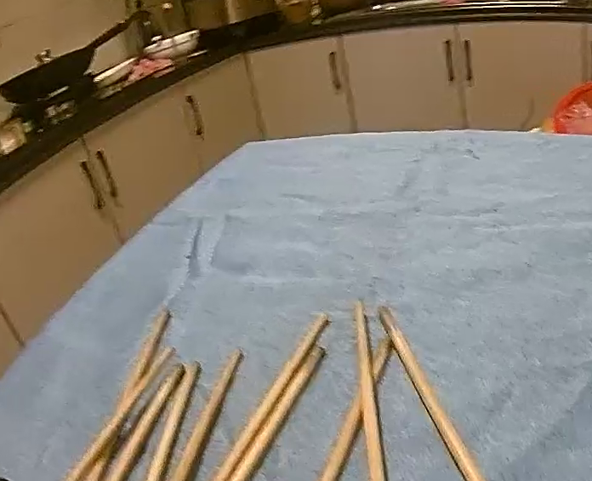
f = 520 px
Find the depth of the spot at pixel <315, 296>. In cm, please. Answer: Estimated at 37.5 centimeters.
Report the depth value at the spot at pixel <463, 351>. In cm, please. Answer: About 28.9 centimeters.
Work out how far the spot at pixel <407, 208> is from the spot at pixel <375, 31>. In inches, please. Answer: I'd say 48.3 inches.
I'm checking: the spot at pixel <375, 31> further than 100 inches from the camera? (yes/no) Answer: No
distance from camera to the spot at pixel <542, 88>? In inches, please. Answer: Estimated at 53.4 inches.
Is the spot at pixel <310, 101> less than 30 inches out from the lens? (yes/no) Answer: No
